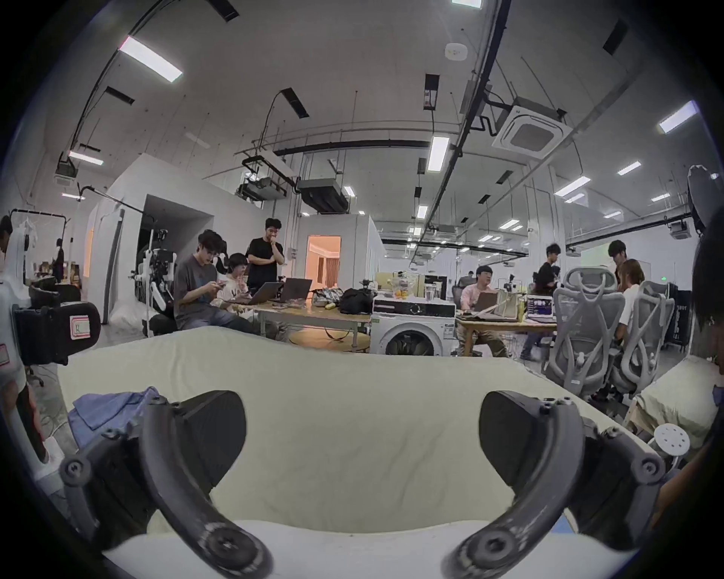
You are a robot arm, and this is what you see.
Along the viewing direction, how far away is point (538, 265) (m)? Approximately 4.953 metres.
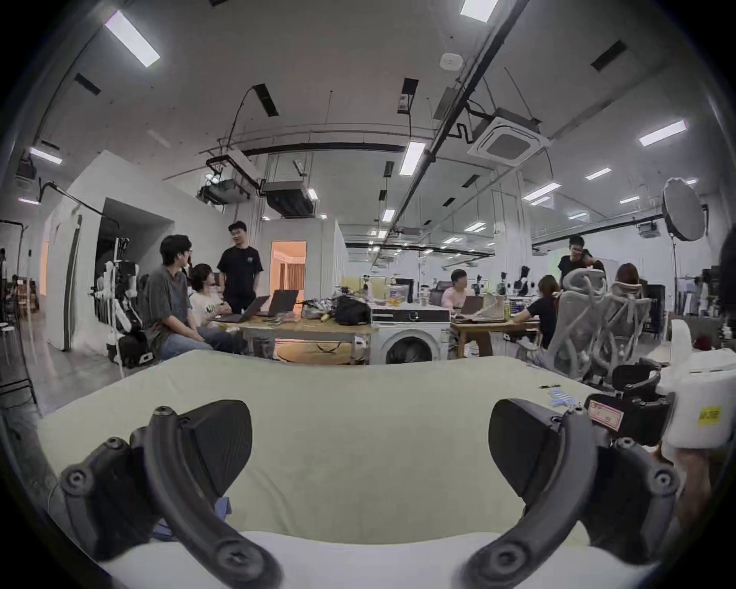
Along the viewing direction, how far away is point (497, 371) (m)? Approximately 0.966 metres.
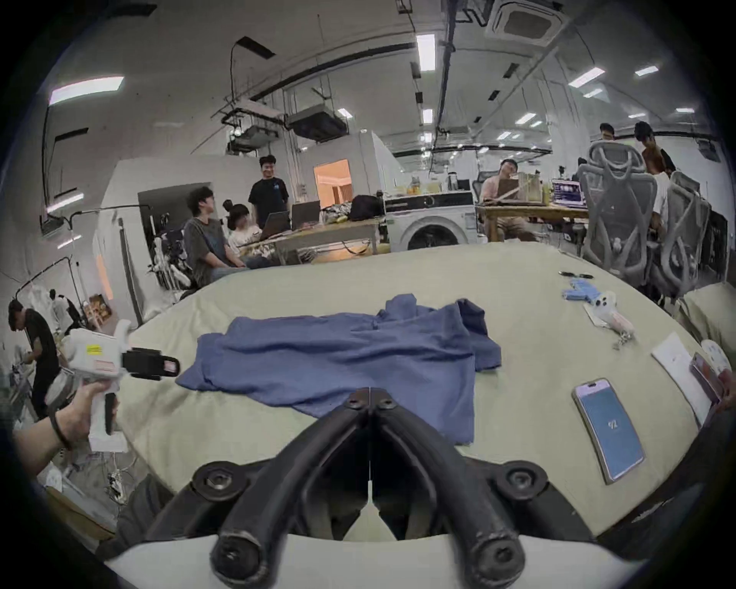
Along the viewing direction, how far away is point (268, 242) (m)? Approximately 1.345 metres.
